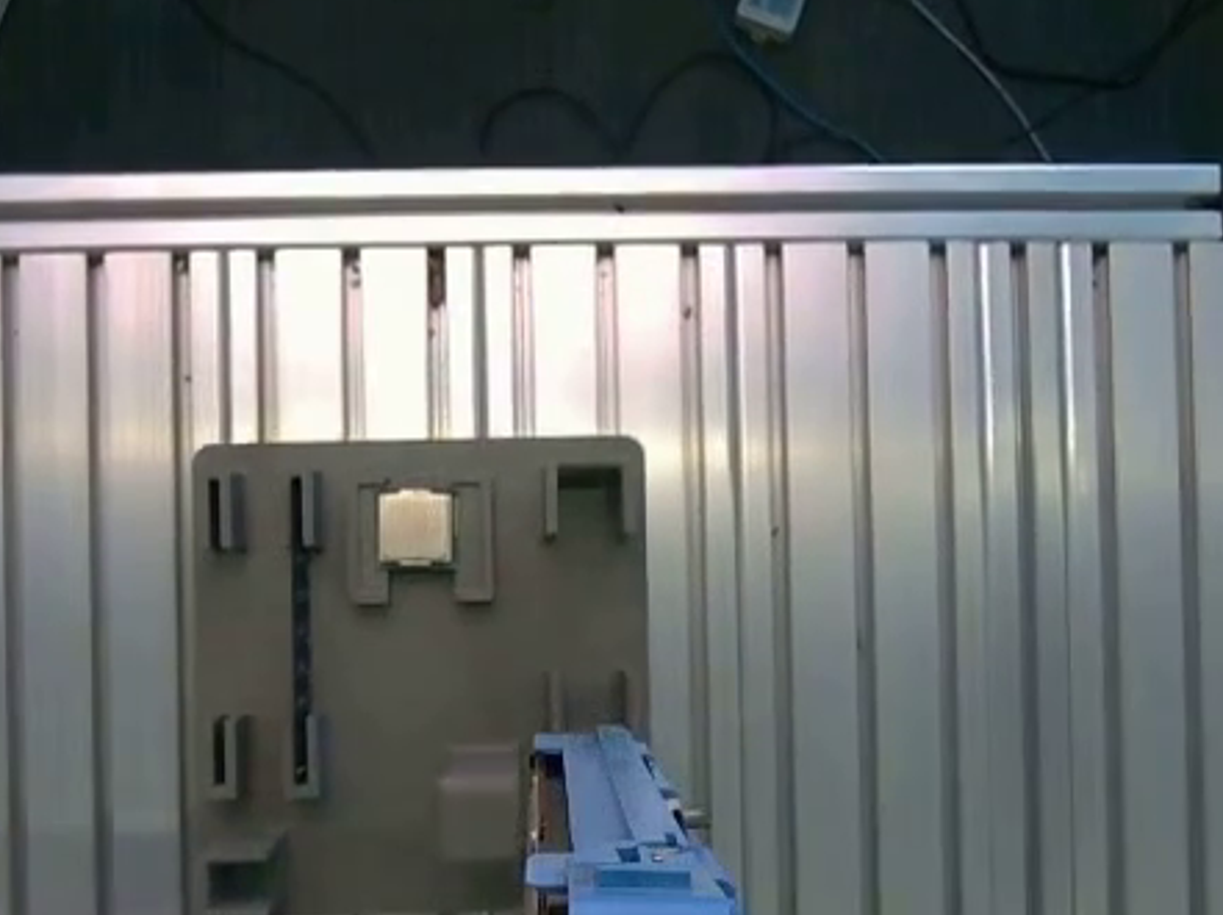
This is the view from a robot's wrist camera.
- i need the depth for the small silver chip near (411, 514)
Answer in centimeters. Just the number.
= 49.5
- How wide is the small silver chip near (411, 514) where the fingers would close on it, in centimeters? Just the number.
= 3.3
